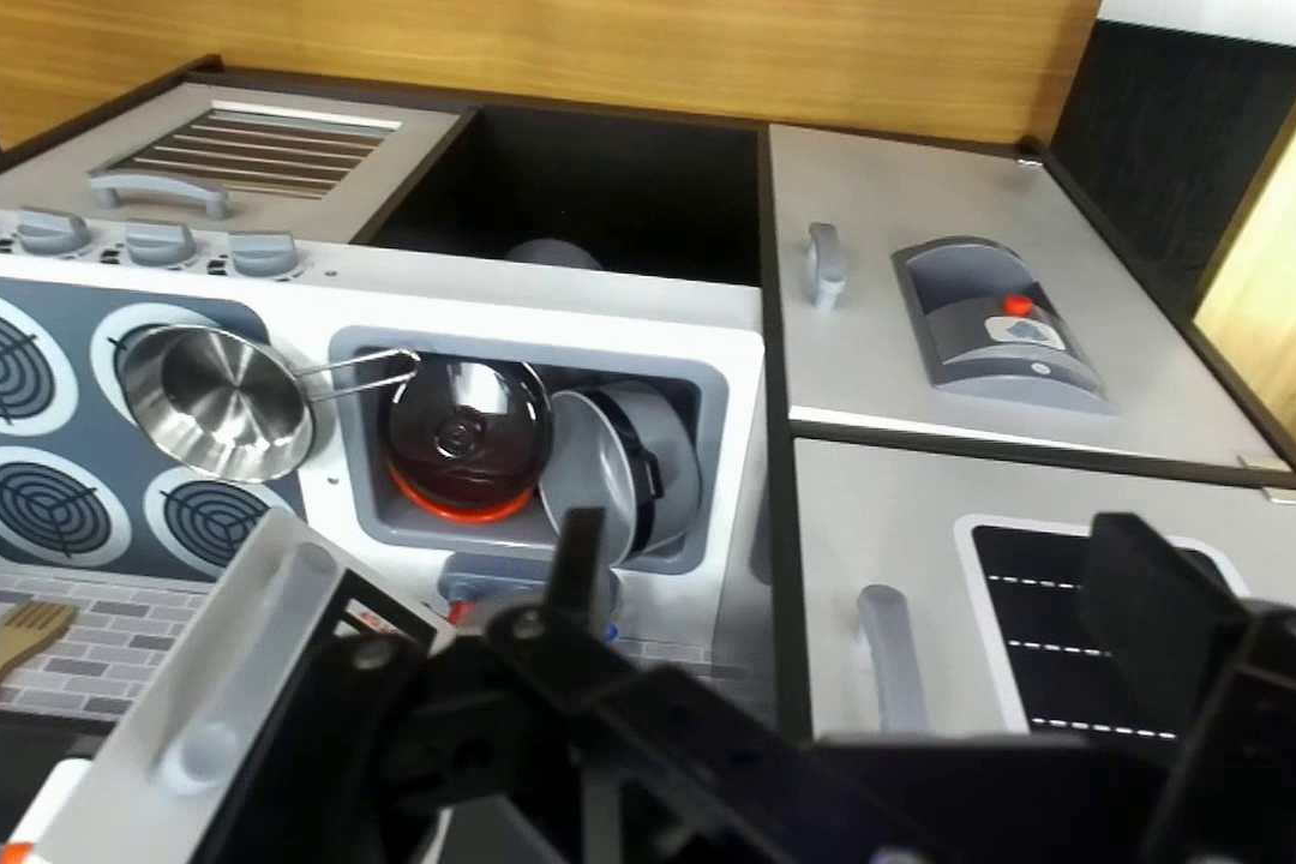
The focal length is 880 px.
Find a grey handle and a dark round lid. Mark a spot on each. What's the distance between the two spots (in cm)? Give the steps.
Grey handle: pixel (172, 184), depth ≈ 64.5 cm
Dark round lid: pixel (471, 415), depth ≈ 59.7 cm
Difference in the image plane ≈ 28.7 cm
Depth difference = 64.5 - 59.7 = 4.8 cm
Straight-line distance = √(difference in the image plane² + depth difference²) = √(28.7² + 4.8²) = 29.1 cm
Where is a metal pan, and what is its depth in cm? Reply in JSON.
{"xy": [220, 400], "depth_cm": 58.3}
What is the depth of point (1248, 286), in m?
0.707
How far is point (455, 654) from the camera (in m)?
0.117
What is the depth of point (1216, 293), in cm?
71.2
